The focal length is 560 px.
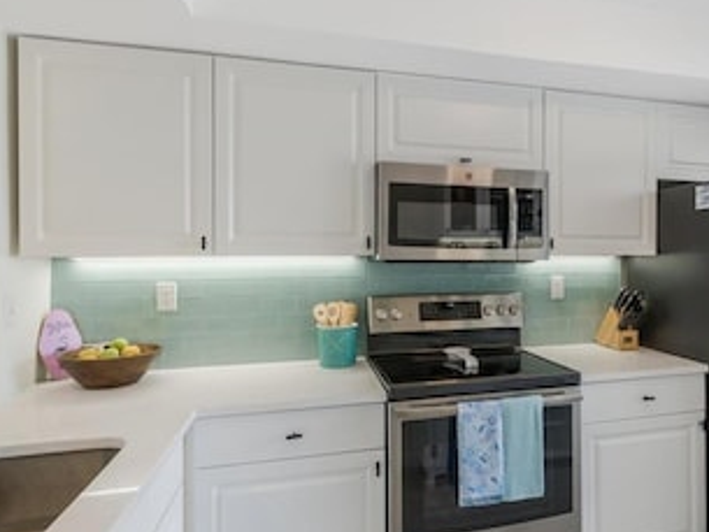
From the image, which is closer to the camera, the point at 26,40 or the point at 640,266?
the point at 26,40

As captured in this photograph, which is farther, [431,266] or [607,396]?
[431,266]

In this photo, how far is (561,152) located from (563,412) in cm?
118

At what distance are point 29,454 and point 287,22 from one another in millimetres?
1475

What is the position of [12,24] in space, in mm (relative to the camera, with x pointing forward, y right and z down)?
(2126, -1098, -822)

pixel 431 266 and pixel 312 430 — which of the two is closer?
pixel 312 430

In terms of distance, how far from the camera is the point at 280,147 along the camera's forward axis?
7.58 ft

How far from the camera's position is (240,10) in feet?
6.39

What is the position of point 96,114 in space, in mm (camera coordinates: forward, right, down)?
(2238, -884, -556)

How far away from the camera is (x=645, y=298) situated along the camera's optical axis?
8.57 feet

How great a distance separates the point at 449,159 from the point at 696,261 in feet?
3.97

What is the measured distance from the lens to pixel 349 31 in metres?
1.98

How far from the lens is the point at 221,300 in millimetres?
2575

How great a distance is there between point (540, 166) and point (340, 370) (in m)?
1.27

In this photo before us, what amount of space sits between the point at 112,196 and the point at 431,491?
1.58m

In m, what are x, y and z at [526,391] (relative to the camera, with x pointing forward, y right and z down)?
(2.06, 0.67, 0.48)

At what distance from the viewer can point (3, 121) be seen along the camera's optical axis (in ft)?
7.19

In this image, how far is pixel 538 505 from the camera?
6.84 ft

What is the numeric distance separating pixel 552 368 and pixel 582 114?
120cm

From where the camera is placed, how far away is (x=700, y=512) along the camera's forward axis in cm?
226

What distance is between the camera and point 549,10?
2081 mm
